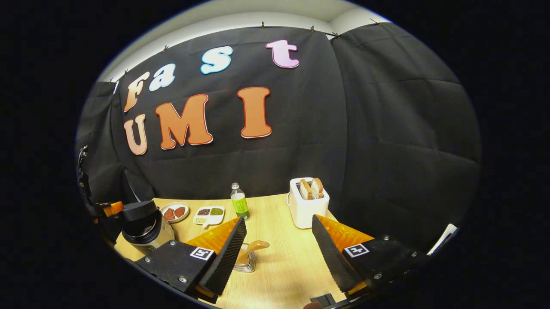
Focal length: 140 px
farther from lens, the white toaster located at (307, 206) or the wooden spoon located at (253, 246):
the white toaster
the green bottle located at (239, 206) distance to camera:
53 centimetres
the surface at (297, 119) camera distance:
72 centimetres
